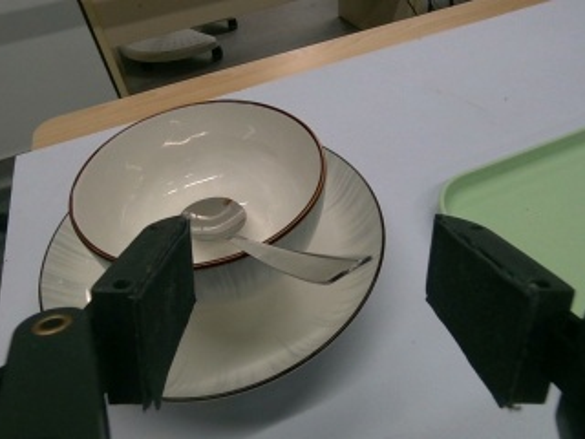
At which pixel can you see a cream bowl, and how far away, in centimeters?
(x=249, y=154), 21.1 centimeters
Answer this for the image: the spot at (x=426, y=321) closer to the camera than the spot at (x=315, y=50)? Yes or no?
Yes.
If I'm looking through this camera, how far away is the cream plate at (x=286, y=321)?
Roughly 19.2 centimeters.
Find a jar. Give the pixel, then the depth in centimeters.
There isn't a jar in this view.
When you look at this picture and think about how far things are from the camera, which would you say is nearer, the metal spoon at (x=267, y=249) or the spot at (x=551, y=176)?
The metal spoon at (x=267, y=249).
